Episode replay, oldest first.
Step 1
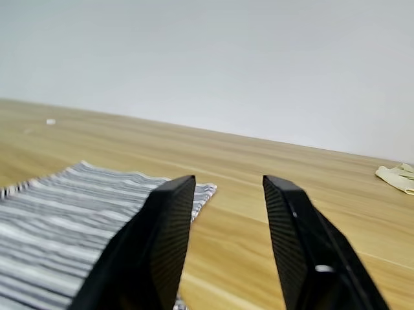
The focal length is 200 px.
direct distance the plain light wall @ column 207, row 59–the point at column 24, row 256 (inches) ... 24
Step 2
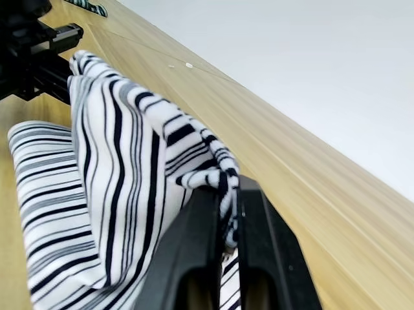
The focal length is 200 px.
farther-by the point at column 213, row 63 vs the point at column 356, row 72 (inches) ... 11
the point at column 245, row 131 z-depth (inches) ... 18
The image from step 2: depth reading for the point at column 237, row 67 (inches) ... 29
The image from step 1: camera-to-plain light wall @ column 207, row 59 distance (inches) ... 24
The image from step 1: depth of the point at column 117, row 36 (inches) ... 26
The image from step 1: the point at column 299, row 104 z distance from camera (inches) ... 23
